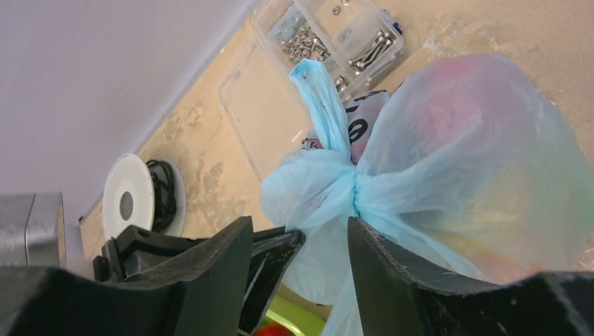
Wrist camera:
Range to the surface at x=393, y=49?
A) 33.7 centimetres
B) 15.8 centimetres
A) 33.7 centimetres

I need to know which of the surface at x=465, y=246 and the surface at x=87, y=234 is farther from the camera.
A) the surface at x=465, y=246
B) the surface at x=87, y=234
B) the surface at x=87, y=234

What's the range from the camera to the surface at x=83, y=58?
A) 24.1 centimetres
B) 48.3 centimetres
B) 48.3 centimetres

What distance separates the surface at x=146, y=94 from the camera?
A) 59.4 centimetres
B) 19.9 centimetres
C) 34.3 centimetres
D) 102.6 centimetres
A) 59.4 centimetres

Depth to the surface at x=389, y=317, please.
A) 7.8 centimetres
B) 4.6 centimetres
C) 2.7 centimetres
A) 7.8 centimetres

